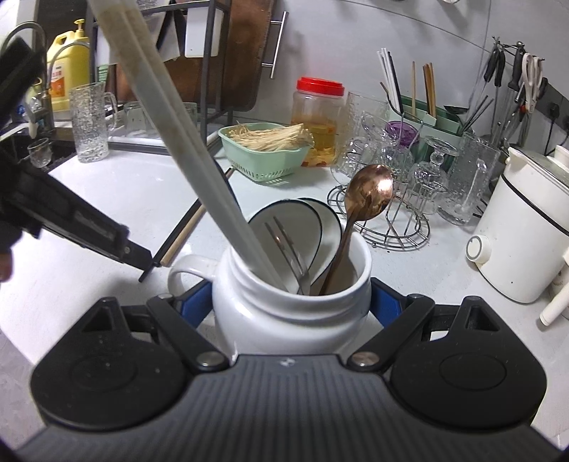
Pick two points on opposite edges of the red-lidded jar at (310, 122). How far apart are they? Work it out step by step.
Real size ≈ 8.6 cm
Endpoints: (291, 119), (336, 126)
Apparent size = √((336 − 291)² + (126 − 119)²) = 46 px
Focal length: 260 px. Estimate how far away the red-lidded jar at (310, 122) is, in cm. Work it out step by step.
Depth = focal length × real size ÷ apparent size = 260 × 8.6 ÷ 46 = 48.6 cm
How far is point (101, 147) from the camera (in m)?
0.427
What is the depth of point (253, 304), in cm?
9.3
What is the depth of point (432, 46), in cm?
40.5
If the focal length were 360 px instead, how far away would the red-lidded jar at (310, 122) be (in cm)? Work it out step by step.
Depth = focal length × real size ÷ apparent size = 360 × 8.6 ÷ 46 = 67.3 cm
